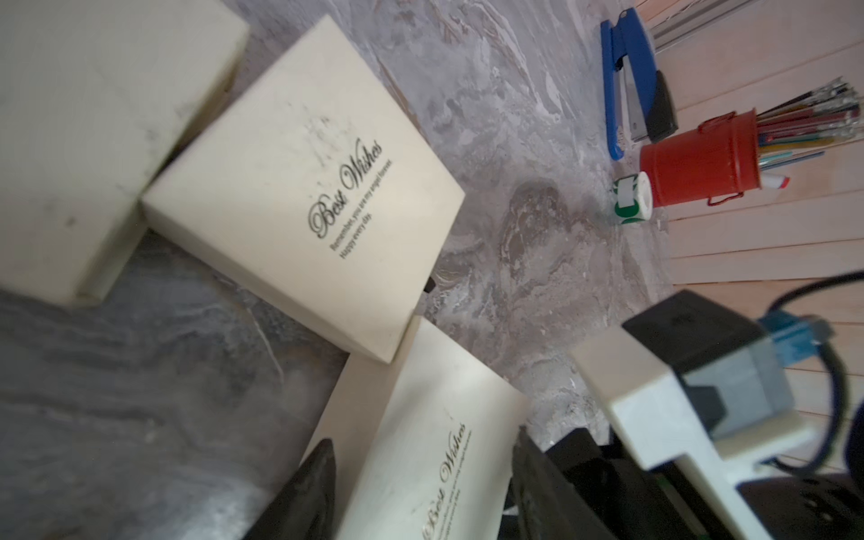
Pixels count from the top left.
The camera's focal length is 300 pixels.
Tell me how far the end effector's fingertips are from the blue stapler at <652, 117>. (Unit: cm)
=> My estimate: 40 centimeters.
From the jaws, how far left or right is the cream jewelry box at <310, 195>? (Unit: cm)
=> Around 4 centimeters to the left.
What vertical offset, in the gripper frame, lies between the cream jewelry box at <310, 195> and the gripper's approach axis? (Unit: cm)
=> I'd say 7 centimeters up.
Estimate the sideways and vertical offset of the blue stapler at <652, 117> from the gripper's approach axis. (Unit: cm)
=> To line the gripper up with the blue stapler at <652, 117> in its own frame, it should move 25 centimeters to the right and 8 centimeters up.
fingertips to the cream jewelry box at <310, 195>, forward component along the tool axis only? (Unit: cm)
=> The cream jewelry box at <310, 195> is 3 centimeters ahead.
